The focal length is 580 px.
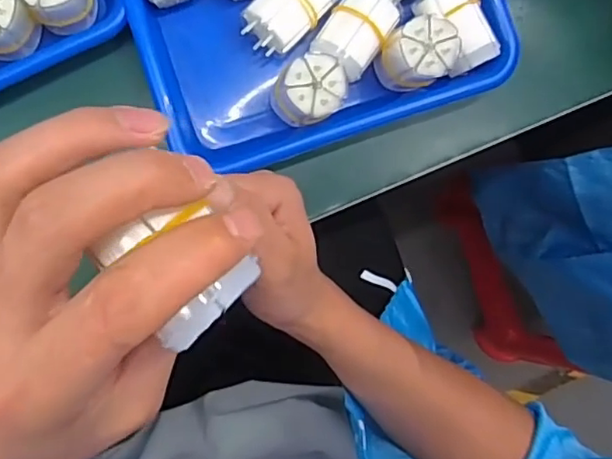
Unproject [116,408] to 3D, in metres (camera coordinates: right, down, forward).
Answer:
(-0.065, 0.059, 0.199)

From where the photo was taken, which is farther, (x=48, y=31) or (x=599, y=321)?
(x=599, y=321)

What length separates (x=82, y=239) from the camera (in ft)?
0.492

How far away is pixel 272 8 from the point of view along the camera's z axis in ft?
1.147

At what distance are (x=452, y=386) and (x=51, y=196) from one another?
310 millimetres

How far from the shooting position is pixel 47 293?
0.160m

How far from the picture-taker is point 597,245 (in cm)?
68.8

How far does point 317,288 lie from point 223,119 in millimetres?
133

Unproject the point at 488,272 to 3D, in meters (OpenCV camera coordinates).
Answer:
(0.331, 0.072, 1.110)

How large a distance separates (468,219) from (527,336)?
0.225 meters

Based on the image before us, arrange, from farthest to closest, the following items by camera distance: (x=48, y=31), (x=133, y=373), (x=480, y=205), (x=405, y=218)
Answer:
(x=405, y=218) > (x=480, y=205) > (x=48, y=31) > (x=133, y=373)

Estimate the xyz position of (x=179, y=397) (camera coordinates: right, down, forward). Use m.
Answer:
(-0.110, 0.139, 0.507)

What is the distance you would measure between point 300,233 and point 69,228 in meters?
0.186

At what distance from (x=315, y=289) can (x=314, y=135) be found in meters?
0.110

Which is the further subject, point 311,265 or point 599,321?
point 599,321

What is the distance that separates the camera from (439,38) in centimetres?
34.8

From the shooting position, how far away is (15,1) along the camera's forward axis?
308 millimetres

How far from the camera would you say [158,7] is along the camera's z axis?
1.190ft

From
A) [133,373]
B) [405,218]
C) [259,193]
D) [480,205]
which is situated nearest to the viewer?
[133,373]

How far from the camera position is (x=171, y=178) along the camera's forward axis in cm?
16.1

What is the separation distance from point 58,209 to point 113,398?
80mm

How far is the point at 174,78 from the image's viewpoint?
0.379 metres

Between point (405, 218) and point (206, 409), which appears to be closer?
point (206, 409)
